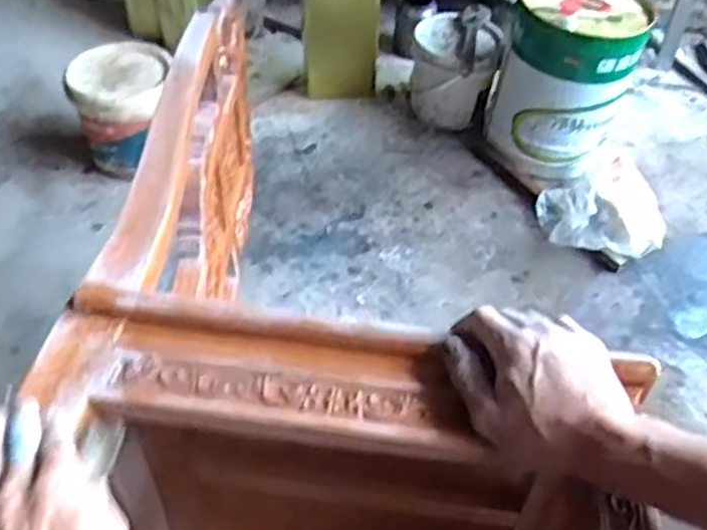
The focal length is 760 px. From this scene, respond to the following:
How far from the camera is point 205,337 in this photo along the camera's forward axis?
1.778 ft

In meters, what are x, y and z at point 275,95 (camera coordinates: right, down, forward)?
(-0.171, -0.373, 1.745)

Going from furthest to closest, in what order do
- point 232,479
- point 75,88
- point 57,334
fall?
point 75,88, point 232,479, point 57,334

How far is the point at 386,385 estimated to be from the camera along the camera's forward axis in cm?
51.8

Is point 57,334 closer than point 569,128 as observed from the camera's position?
Yes

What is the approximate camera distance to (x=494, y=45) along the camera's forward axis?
161.7cm

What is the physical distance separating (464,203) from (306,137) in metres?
0.37

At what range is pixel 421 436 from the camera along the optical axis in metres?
0.48

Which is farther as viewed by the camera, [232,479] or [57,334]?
[232,479]

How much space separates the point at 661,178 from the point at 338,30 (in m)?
0.76

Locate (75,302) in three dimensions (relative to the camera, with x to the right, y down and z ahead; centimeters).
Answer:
(-19.9, 2.9, 55.7)

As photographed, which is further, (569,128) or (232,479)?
(569,128)

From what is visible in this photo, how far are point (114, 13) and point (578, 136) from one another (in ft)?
3.76

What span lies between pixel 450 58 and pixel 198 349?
1149mm

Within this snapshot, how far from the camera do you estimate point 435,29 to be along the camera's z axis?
164.6 cm

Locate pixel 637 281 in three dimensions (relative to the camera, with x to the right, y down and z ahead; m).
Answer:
(0.529, 0.033, 1.403)

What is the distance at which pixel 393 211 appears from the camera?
1.51m

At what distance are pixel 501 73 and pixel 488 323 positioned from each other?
1.17 m

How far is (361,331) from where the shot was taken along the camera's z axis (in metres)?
0.54

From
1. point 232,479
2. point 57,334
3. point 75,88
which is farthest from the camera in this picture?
point 75,88

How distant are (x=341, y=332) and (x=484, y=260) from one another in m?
0.94

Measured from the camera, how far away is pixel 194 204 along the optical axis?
790 mm

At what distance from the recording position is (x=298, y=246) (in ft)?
4.72
